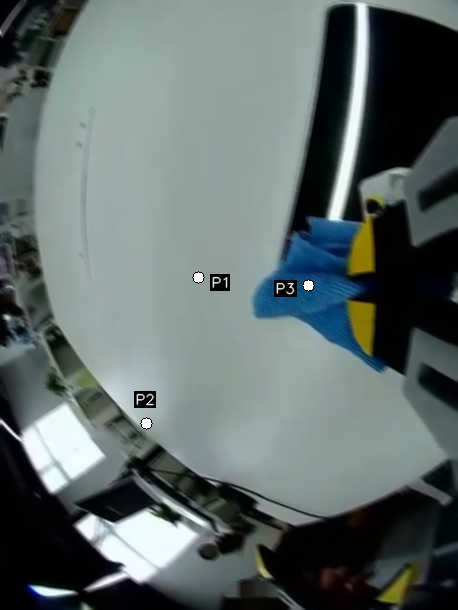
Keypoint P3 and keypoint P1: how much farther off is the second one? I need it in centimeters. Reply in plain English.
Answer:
Just about 10.1 centimeters.
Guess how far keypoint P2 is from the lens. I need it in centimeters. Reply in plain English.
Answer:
Estimated at 52.7 centimeters.
